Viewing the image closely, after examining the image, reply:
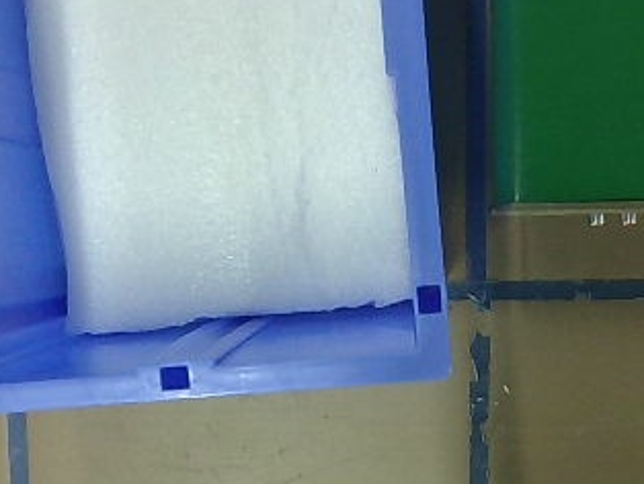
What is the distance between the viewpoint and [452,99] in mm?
475

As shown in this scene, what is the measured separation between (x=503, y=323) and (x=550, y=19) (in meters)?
0.15

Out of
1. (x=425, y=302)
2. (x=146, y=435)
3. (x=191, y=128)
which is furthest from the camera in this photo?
(x=146, y=435)

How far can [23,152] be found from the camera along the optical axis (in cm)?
45.1

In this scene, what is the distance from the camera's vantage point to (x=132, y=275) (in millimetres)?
458

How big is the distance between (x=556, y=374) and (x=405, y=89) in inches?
7.90

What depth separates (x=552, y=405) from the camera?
0.47m

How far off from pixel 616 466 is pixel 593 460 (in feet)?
0.04

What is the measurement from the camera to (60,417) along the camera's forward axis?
50.1 centimetres

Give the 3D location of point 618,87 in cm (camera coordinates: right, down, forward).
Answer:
(12.3, -6.4, 39.3)

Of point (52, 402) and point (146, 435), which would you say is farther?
point (146, 435)

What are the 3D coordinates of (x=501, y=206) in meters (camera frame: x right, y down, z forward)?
(0.076, -0.015, 0.403)

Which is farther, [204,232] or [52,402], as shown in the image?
[204,232]

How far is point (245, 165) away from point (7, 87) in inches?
4.31

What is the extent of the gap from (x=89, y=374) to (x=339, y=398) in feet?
0.52

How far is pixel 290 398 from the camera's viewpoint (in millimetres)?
487

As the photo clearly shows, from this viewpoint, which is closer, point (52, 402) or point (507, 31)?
point (52, 402)

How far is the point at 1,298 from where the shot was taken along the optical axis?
0.42 metres

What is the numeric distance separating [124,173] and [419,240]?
17.6 cm

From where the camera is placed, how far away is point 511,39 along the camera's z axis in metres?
0.40

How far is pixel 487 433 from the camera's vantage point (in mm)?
477

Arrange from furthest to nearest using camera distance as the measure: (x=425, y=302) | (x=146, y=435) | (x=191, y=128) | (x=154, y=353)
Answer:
(x=146, y=435) > (x=191, y=128) > (x=154, y=353) > (x=425, y=302)

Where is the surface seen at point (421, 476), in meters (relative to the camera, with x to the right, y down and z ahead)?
(0.051, 0.121, 0.481)
